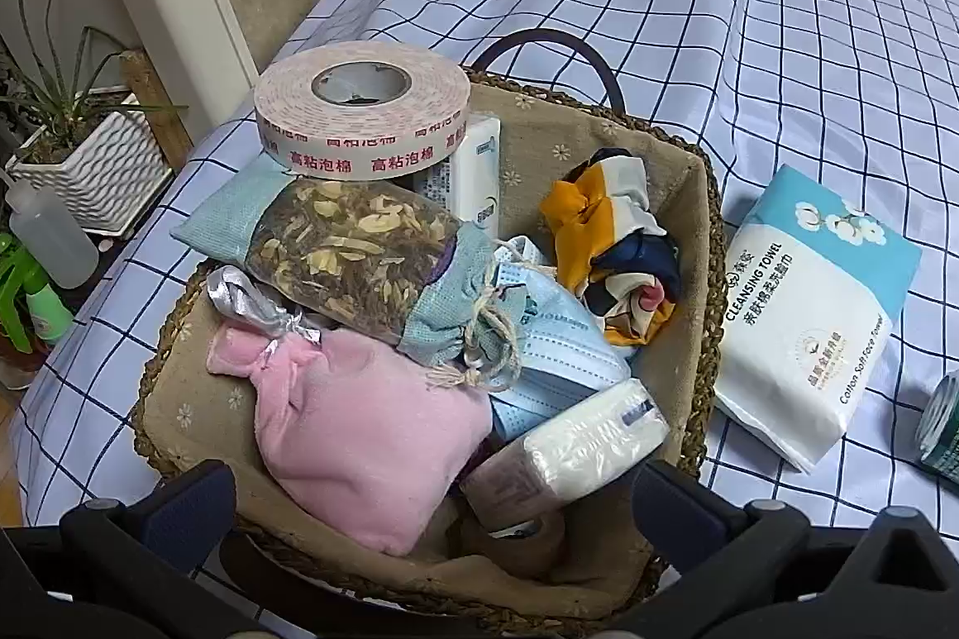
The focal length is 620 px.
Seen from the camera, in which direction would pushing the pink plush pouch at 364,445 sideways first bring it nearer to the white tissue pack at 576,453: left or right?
right
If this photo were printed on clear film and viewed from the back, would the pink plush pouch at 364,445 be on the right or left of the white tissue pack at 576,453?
right
